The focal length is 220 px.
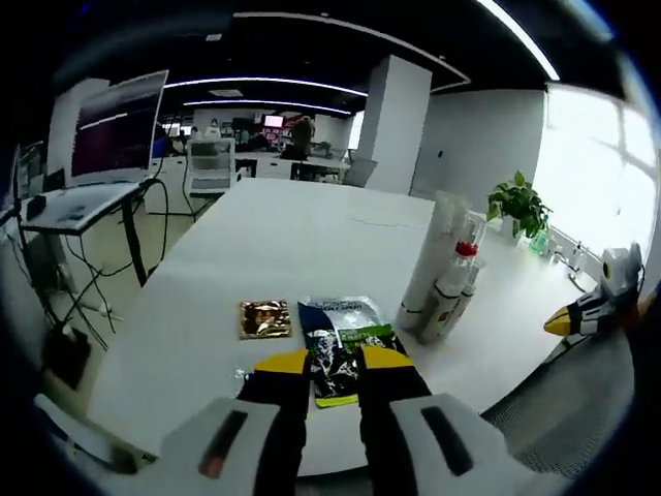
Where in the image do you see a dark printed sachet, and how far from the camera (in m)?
[341,346], 0.234 m

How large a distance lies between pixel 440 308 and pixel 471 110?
12.191 feet

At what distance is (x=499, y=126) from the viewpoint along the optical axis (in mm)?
1988

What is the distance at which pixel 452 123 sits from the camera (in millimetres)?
2784

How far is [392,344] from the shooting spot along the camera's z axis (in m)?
0.24

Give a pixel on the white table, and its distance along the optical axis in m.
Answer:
[289, 239], 0.474 m

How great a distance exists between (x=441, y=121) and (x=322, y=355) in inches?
162.52

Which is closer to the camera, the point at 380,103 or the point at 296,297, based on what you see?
the point at 296,297

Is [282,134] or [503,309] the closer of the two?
[503,309]

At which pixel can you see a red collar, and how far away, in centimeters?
(467, 249), 23.6 centimeters

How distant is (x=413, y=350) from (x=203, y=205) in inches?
116.04

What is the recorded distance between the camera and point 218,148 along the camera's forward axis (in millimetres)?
1563

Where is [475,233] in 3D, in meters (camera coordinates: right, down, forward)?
(0.180, -0.020, 0.236)

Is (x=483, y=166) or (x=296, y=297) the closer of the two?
(x=296, y=297)

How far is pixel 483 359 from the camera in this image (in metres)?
0.23

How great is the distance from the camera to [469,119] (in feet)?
8.09

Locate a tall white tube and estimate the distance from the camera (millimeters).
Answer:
[434,253], 223 millimeters

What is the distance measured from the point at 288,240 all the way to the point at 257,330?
0.26m

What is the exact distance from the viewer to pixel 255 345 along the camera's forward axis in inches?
8.51

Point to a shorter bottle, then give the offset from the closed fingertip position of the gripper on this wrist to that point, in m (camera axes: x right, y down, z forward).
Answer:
(443,310), offset (0.130, 0.022, 0.100)

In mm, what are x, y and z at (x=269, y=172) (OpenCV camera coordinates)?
(-741, -869, 2297)

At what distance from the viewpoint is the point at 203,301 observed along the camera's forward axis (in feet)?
0.84

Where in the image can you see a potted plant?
[520,205]
